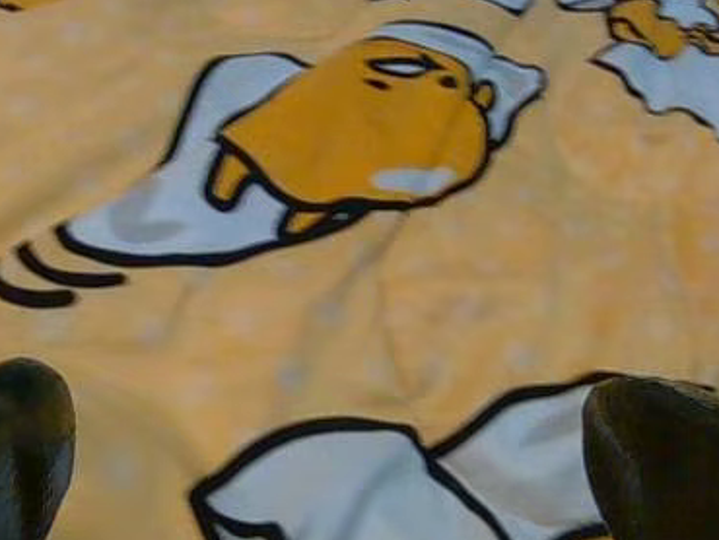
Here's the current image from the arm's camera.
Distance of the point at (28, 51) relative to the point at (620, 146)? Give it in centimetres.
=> 29.1
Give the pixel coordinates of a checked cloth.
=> Not in view.
